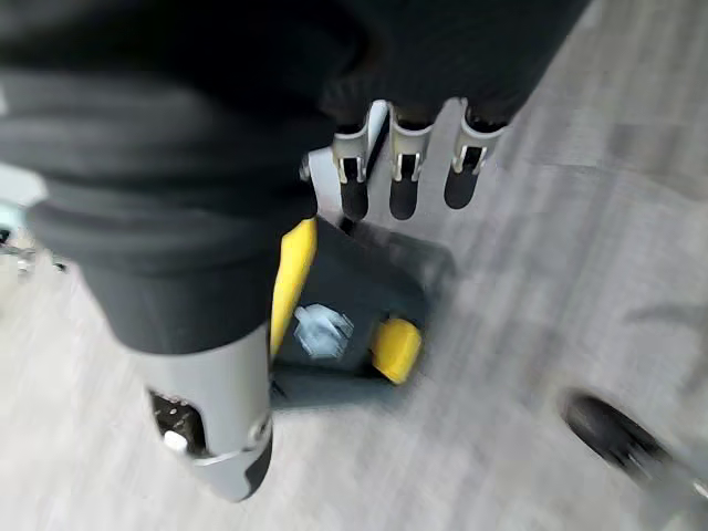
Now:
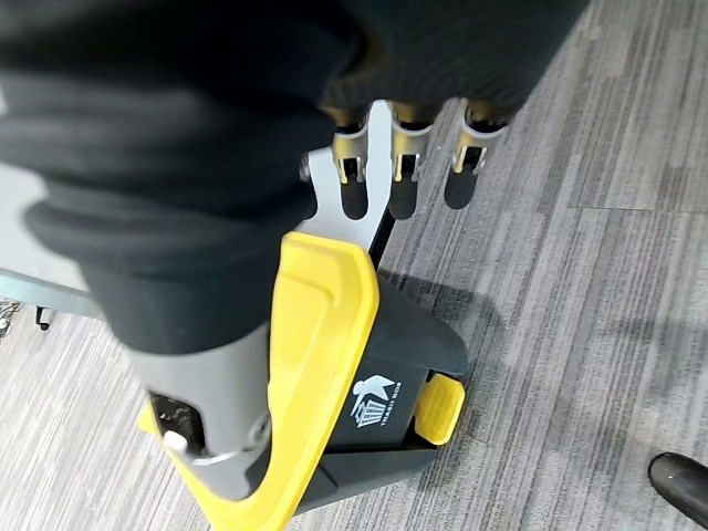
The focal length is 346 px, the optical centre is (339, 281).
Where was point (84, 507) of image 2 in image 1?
[110, 432]
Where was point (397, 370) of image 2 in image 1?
[342, 309]
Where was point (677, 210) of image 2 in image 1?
[618, 167]
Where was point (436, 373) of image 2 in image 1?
[394, 317]
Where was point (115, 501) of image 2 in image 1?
[135, 427]
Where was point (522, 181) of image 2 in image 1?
hidden
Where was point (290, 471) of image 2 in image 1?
hidden
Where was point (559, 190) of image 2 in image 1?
[520, 148]
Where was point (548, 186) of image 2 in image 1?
[510, 143]
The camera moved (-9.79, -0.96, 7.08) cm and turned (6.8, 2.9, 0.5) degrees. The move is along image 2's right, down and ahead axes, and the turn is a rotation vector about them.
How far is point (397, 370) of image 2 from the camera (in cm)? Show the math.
In image 1: (342, 309)
Lens distortion: small
Corrected for the turn = (342, 309) rotated by (-6.8, -2.9, -0.5) degrees = (325, 351)
Shift in x = 325 - 397 = -72 px
Pixels from centre = 325 - 339 = -14 px
Depth = (focal length * move right - pixels from centre * move ahead) / shift = (346 * (-9.79) - (-14) * 7.08) / (-72) = (-3387.34 - (-99.12)) / (-72) = -3288.22 / (-72) = 45.7 cm
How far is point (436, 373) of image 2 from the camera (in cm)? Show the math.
In image 1: (394, 317)
Lens distortion: small
Corrected for the turn = (394, 317) rotated by (-6.8, -2.9, -0.5) degrees = (378, 358)
Shift in x = 378 - 436 = -58 px
Pixels from centre = 378 - 339 = 39 px
Depth = (focal length * move right - pixels from centre * move ahead) / shift = (346 * (-9.79) - 39 * 7.08) / (-58) = (-3387.34 - 276.12) / (-58) = -3663.46 / (-58) = 63.2 cm
